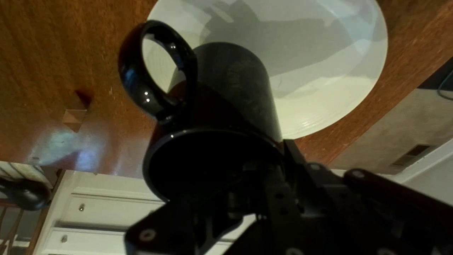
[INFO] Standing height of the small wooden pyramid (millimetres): 25
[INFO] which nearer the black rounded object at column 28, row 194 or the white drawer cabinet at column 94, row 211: black rounded object
